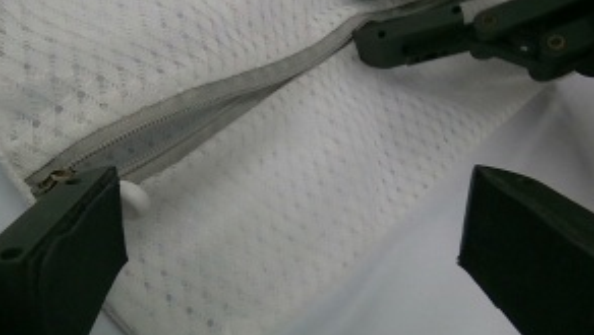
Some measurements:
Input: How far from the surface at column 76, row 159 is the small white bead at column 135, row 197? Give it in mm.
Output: approx. 17 millimeters
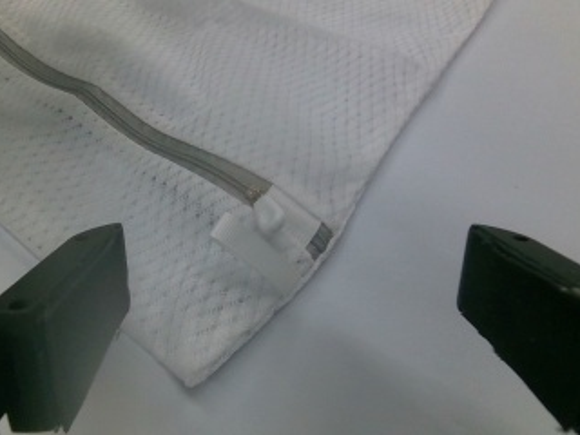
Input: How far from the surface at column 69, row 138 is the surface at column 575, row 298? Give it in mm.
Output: approx. 200 millimeters
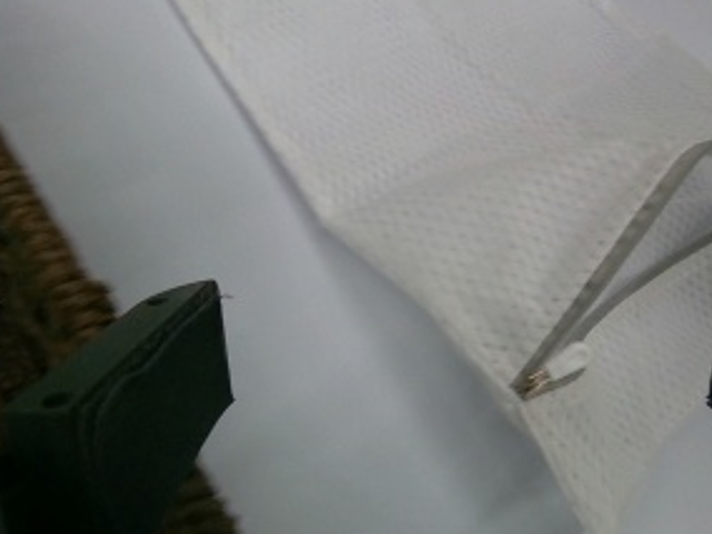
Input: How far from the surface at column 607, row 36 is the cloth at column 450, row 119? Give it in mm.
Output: approx. 158 millimeters
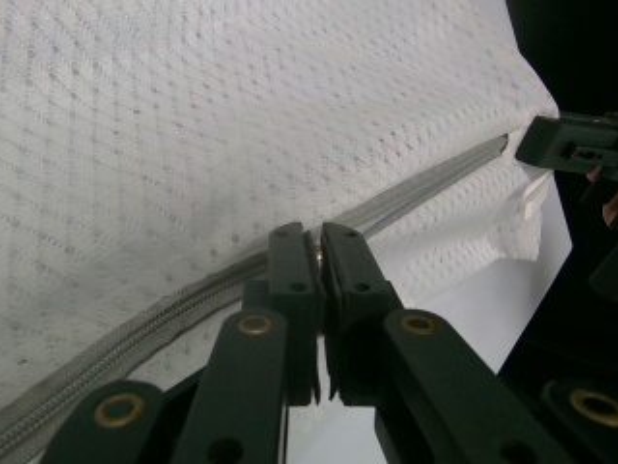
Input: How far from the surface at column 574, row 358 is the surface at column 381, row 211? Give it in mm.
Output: approx. 416 millimeters
